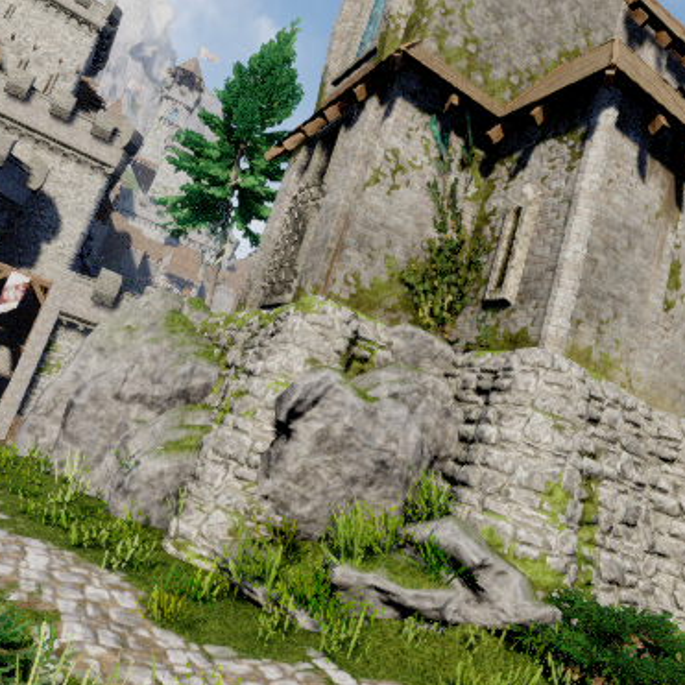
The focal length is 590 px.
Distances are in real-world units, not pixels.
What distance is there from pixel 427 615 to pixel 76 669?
424 cm

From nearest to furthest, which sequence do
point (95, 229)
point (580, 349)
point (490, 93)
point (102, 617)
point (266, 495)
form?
point (102, 617), point (266, 495), point (580, 349), point (490, 93), point (95, 229)

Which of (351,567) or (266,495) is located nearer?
(351,567)

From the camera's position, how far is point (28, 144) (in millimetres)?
40879

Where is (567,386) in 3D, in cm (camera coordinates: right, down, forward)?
(374, 71, 999)

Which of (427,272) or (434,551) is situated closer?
(434,551)

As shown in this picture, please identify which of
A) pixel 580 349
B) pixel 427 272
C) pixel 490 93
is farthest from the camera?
pixel 490 93

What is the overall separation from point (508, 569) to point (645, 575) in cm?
433

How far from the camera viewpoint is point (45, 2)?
52141 millimetres

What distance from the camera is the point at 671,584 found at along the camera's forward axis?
10.8 meters

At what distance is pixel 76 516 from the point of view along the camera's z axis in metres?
9.97

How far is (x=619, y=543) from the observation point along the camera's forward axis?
34.1 ft

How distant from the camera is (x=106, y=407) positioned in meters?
14.0

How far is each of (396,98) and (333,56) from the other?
5504 mm

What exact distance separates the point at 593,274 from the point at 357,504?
650 cm

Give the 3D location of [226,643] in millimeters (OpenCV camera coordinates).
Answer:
(-1283, 3283, 6656)

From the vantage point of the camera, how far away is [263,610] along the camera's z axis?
303 inches

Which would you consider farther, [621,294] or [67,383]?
[67,383]

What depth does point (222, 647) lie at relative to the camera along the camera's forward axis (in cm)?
651

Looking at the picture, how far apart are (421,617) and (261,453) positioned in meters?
3.83

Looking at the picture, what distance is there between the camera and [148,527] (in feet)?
35.2

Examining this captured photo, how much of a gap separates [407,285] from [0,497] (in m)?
8.76

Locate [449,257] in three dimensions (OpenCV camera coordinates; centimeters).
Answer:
(243, -196, 1346)
